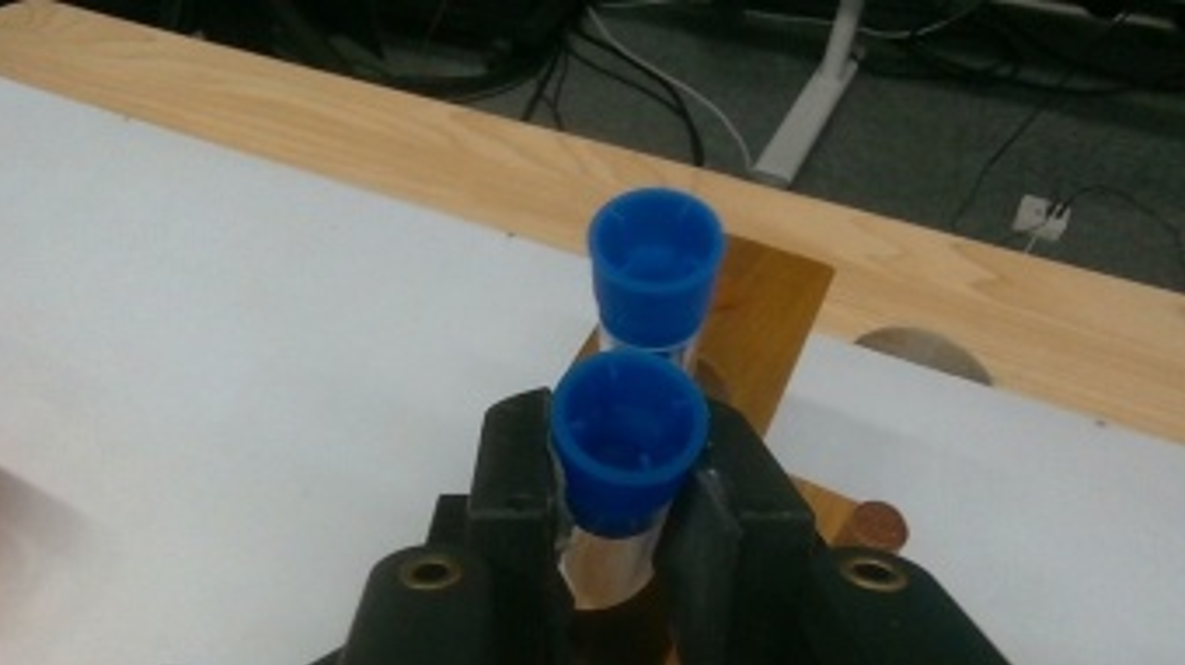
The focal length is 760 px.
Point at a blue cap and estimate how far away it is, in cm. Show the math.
Pixel: (629, 402)
Edge pixels: (555, 443), (702, 443)
Apparent size = 702 - 555 = 147 px
Actual size ≈ 1.3 cm
Distance = focal length × actual size / apparent size = 760 × 1.3 / 147 = 6.7 cm
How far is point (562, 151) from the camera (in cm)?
35.2
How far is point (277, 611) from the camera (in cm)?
19.7
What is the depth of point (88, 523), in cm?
21.5
